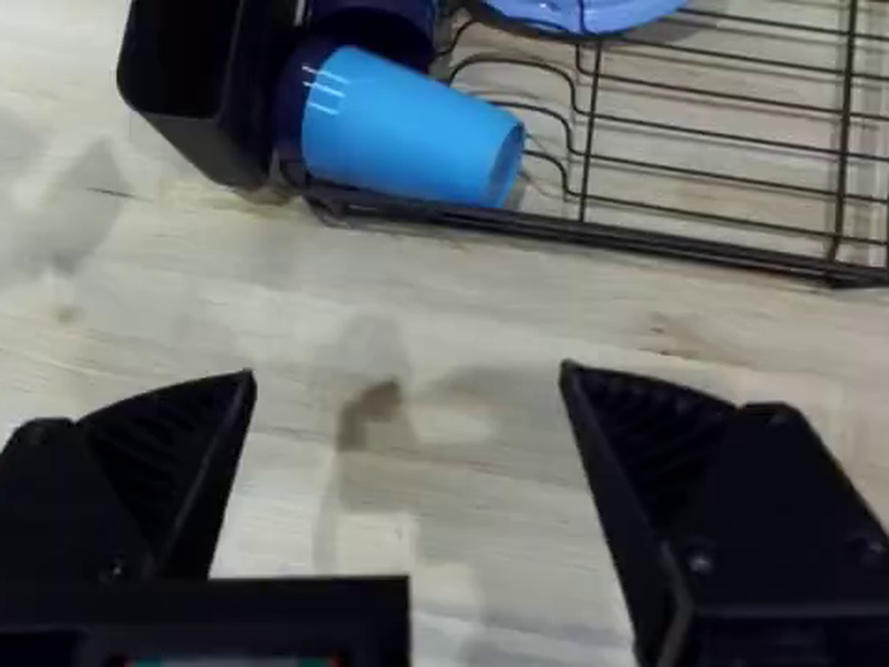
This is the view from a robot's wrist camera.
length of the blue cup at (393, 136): 13.2 cm
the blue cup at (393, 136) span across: 6.3 cm
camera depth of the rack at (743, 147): 44.4 cm
